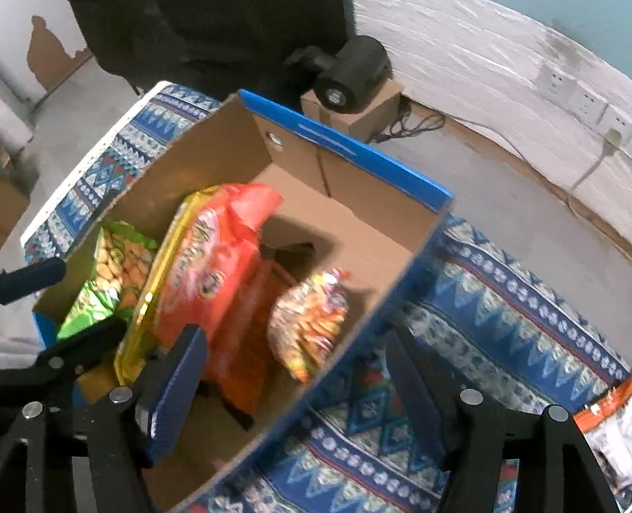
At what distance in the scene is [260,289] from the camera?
0.814ft

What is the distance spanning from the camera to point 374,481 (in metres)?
0.222

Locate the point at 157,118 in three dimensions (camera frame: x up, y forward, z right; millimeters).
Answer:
(217, 434, -247)

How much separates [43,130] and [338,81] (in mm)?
1732

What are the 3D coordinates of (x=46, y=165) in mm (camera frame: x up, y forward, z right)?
(430, 1102, -1277)

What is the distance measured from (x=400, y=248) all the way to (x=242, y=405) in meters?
0.199

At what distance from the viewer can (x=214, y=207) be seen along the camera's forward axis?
8.81 inches

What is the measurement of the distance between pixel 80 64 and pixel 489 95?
2445 millimetres

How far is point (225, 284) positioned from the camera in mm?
209

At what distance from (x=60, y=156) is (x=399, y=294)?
1587 millimetres

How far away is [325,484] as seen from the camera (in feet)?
0.721

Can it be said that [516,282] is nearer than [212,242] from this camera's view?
No

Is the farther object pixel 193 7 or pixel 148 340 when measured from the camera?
pixel 193 7

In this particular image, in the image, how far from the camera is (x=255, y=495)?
221 mm

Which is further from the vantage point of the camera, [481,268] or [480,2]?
[480,2]

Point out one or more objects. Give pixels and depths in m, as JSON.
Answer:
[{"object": "blue patterned woven cloth", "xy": [493, 330], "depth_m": 0.257}, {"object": "white-painted brick wall", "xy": [482, 51], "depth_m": 0.553}]

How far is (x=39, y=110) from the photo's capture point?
55.19 inches

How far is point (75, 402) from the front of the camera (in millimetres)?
184
